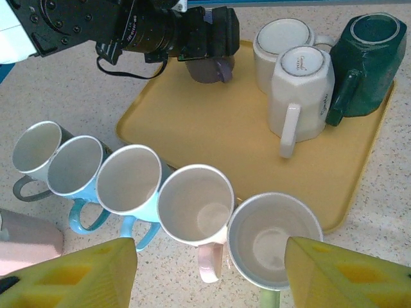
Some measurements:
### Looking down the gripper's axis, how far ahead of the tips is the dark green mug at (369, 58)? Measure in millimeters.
around 224 millimeters

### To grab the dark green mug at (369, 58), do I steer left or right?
right

